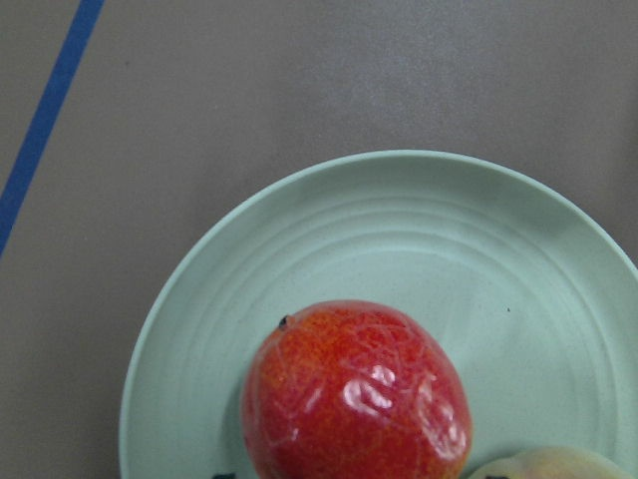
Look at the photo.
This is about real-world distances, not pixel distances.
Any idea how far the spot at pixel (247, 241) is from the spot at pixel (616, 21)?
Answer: about 21.2 centimeters
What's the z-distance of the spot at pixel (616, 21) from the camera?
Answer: about 22.8 centimeters
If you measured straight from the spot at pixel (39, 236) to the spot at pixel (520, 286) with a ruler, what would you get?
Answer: about 22.5 centimeters
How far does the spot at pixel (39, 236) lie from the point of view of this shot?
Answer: about 21.4 centimeters
